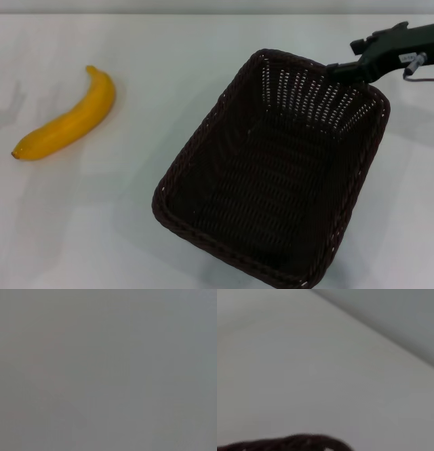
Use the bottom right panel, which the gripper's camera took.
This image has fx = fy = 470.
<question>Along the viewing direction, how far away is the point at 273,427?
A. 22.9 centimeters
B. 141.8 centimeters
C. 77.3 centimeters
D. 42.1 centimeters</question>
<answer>D</answer>
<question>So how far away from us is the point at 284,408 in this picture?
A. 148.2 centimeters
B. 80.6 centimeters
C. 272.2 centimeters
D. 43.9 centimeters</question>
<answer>D</answer>
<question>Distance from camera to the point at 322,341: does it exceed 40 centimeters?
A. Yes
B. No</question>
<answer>A</answer>
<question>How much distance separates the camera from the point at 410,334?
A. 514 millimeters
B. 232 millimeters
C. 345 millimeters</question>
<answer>A</answer>
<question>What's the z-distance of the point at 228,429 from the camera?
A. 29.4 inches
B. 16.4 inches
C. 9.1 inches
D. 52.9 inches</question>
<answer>B</answer>
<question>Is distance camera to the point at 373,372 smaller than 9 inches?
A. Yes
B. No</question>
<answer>B</answer>
